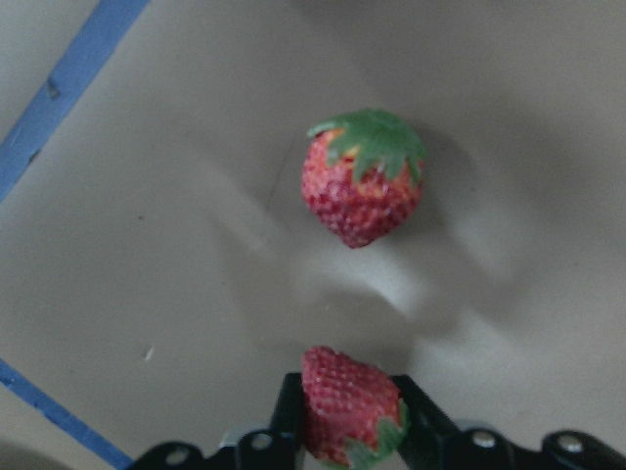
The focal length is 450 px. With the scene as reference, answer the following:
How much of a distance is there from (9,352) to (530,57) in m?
0.193

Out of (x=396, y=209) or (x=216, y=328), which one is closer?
(x=396, y=209)

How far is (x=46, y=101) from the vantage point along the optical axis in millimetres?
129

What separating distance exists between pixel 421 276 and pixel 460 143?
42mm

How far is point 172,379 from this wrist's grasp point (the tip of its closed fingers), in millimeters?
63

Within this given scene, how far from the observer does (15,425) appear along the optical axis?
0.176 m

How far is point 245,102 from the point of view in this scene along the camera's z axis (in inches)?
4.93

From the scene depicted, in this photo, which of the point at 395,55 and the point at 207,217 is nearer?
the point at 395,55

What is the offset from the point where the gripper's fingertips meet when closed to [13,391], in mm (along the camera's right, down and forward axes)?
(-126, 0, 10)

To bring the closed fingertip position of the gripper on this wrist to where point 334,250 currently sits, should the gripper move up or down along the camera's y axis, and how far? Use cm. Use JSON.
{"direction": "up", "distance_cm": 5.4}

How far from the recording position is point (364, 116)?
0.109 m

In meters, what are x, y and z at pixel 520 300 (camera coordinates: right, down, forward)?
(0.064, 0.020, 0.141)

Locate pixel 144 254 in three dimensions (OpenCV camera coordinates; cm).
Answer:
(-5.4, 0.6, 14.4)

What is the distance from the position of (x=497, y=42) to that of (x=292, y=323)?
0.331ft

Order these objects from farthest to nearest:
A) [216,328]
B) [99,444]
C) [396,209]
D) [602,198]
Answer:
[99,444]
[216,328]
[602,198]
[396,209]

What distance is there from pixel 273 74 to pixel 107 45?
0.046 metres

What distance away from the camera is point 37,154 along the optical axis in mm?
135

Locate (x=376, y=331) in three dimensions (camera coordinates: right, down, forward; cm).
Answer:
(2.0, 3.1, 14.9)

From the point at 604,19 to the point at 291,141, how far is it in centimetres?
8.4

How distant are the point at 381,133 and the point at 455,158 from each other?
32 millimetres

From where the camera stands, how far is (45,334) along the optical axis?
0.522 ft

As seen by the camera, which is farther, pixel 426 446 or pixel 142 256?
pixel 142 256

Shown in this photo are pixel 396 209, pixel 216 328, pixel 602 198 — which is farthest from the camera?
pixel 216 328

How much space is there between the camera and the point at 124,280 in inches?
5.85

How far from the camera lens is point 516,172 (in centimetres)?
12.7

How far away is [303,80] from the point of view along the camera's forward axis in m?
0.122

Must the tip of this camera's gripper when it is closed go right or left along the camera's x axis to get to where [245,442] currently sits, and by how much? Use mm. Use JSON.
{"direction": "left", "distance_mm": 29}
